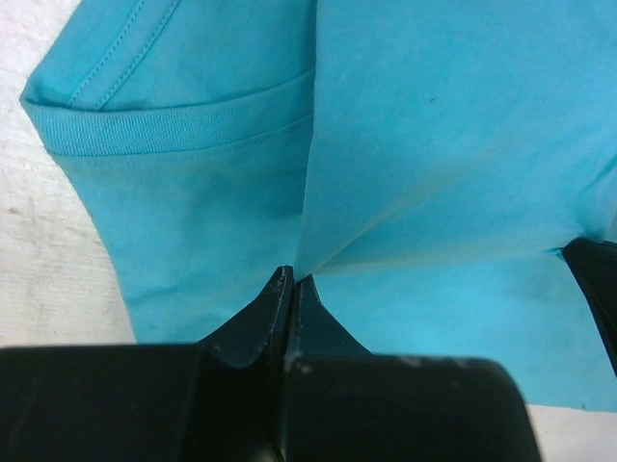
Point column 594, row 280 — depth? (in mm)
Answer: Close to 185 mm.
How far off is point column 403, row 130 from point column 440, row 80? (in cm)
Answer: 2.4 cm
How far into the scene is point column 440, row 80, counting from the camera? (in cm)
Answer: Its depth is about 15.5 cm.
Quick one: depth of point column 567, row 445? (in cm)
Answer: 42.3 cm, roughly.
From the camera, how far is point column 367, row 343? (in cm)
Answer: 24.9 cm.
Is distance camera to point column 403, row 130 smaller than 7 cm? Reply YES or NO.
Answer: NO.
